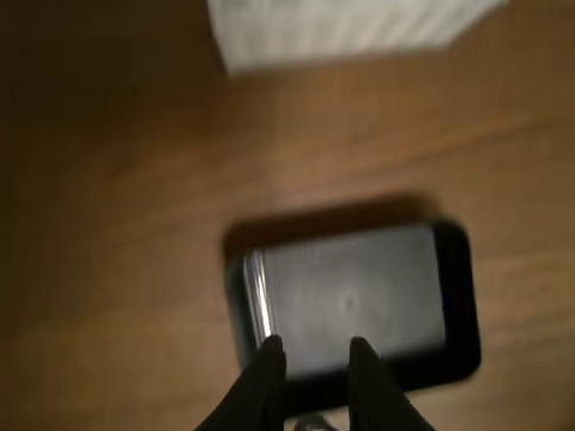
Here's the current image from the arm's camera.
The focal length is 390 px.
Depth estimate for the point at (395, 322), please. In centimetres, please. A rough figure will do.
Around 33 centimetres.
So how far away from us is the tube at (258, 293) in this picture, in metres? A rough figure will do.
Around 0.32 metres.
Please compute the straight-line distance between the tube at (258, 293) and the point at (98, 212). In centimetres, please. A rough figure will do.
Around 14 centimetres.
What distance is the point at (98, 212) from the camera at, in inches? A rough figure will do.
Around 12 inches.
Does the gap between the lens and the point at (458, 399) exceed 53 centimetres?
No.
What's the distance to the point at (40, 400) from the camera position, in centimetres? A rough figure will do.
Around 32 centimetres.
